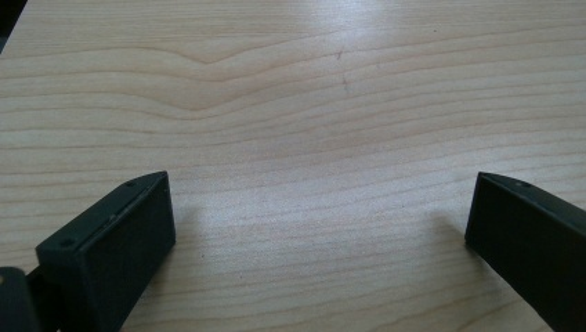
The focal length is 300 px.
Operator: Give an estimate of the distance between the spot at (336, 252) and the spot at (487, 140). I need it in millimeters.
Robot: 73
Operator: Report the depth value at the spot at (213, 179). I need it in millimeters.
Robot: 107
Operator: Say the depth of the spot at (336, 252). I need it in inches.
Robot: 3.8
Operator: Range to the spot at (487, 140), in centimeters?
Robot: 11.4
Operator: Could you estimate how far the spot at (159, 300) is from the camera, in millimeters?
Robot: 90
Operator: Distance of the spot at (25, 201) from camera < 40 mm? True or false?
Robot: false
